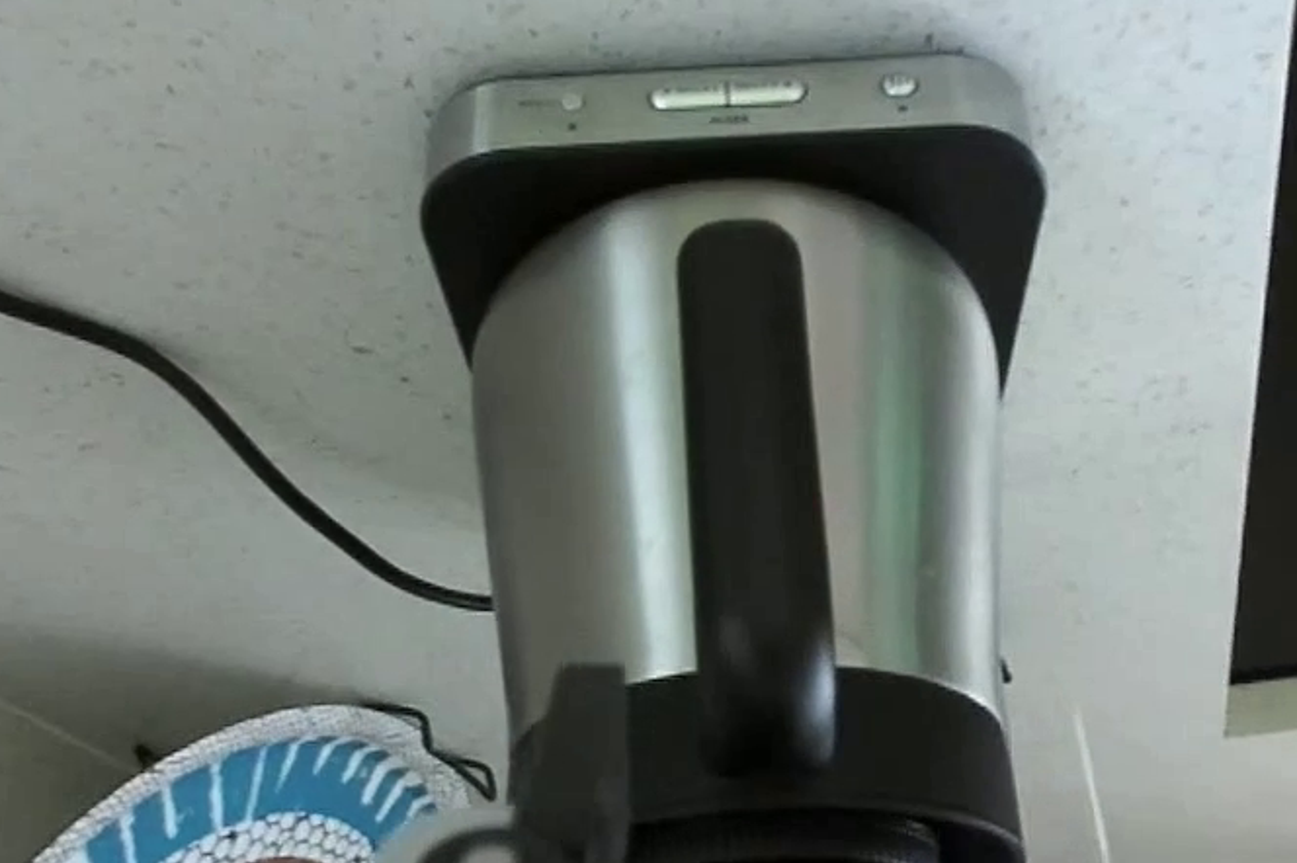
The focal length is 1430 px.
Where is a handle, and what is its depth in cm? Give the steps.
Position in the image: (754, 494)
Edges: (736, 222), (773, 770)
Apparent size = √((773 − 736)² + (770 − 222)²) = 549 px
Real size ≈ 11.9 cm
Distance = focal length × real size ÷ apparent size = 1430 × 11.9 ÷ 549 = 31.0 cm
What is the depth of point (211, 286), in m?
0.462
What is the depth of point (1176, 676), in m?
0.770
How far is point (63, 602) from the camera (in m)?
0.649
